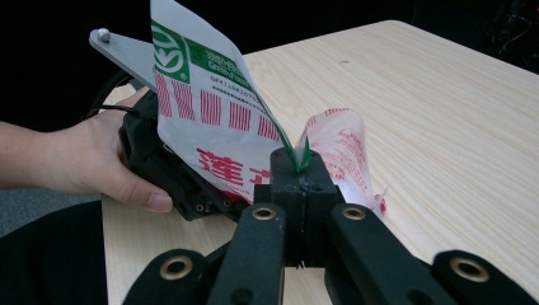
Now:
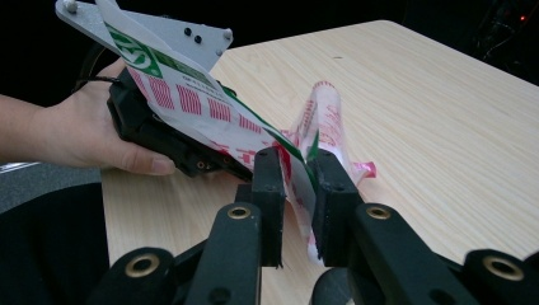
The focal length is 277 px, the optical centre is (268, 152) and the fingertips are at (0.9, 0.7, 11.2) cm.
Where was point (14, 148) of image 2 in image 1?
[5, 171]
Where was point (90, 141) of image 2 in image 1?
[92, 168]
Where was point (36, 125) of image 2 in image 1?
[36, 148]
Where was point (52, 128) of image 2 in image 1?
[54, 153]
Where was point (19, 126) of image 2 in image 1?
[16, 149]
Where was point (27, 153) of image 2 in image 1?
[19, 177]
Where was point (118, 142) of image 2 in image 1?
[120, 172]
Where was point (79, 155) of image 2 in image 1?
[77, 182]
